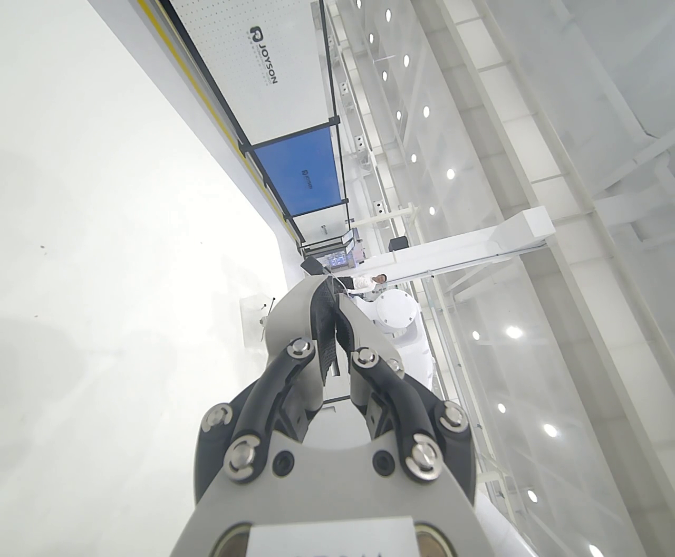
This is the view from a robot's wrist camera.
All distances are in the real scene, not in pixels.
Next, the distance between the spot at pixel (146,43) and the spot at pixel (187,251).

It comes to 1.79 metres.

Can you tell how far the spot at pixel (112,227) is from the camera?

Close to 0.22 metres.

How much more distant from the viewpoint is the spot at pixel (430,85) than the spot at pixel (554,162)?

1.41 metres more distance.

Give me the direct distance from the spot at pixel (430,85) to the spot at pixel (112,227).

I get 5.46 metres.

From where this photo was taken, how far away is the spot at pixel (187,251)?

0.32 metres.

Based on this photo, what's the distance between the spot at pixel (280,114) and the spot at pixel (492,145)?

Close to 2.91 metres.

